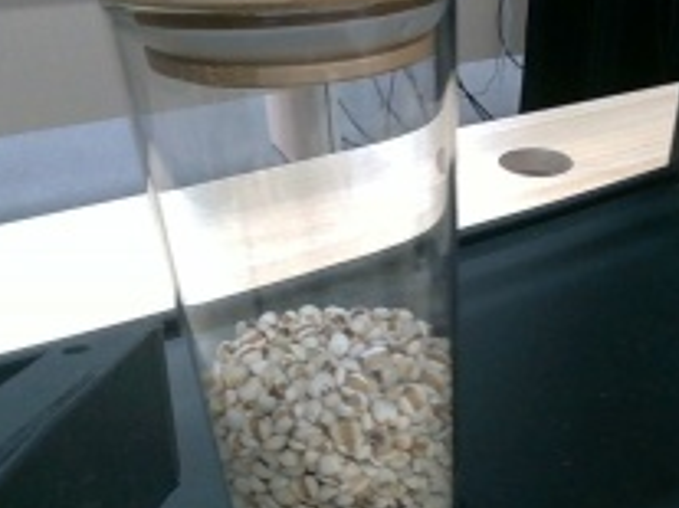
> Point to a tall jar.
309,290
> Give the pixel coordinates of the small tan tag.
I can't answer that: there isn't a small tan tag in the photo.
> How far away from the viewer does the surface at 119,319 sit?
335 mm
